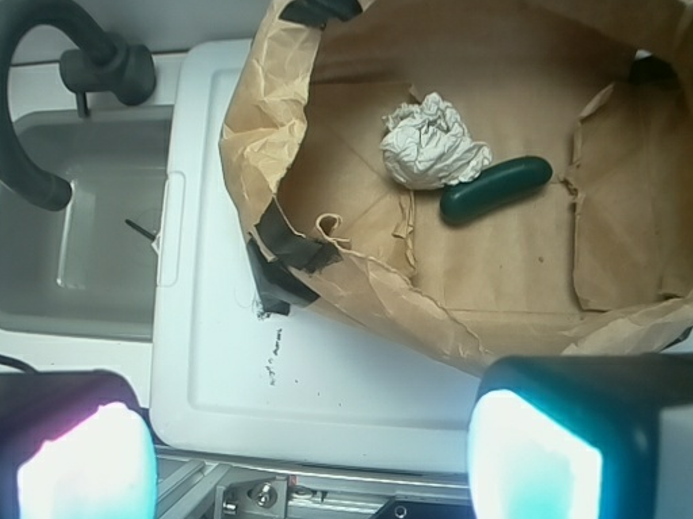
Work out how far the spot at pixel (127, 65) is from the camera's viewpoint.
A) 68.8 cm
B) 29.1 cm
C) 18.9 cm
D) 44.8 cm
B
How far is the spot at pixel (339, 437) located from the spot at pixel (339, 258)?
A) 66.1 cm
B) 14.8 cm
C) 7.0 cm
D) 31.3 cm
B
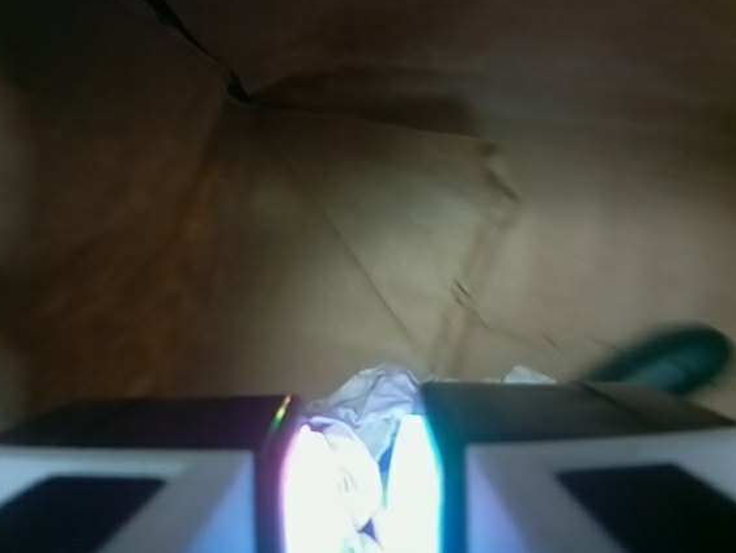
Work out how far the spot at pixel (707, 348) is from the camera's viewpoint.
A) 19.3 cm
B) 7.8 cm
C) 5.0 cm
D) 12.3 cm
D
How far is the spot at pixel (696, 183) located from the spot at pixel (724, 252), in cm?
2.2 cm.
